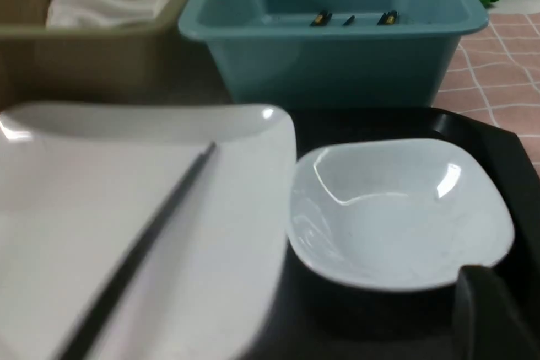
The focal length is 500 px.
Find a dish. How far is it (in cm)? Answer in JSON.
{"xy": [400, 214], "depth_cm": 35.4}
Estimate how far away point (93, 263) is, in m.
0.32
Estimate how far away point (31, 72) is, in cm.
40.4
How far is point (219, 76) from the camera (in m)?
0.51
